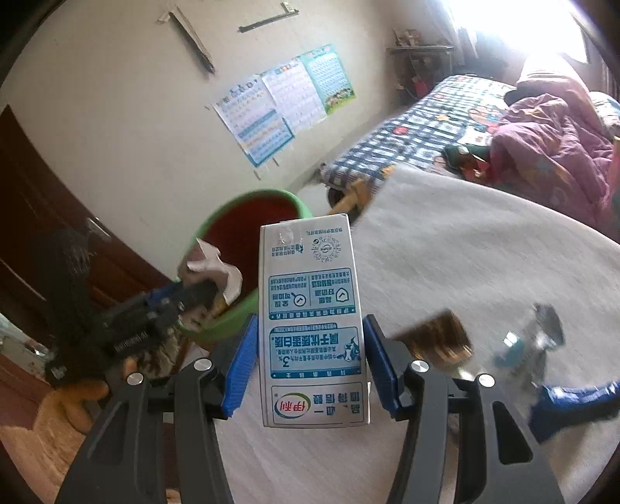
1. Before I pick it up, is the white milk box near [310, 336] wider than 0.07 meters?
nope
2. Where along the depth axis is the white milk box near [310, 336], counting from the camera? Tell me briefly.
The white milk box near [310, 336] has a depth from the camera of 0.106 meters.
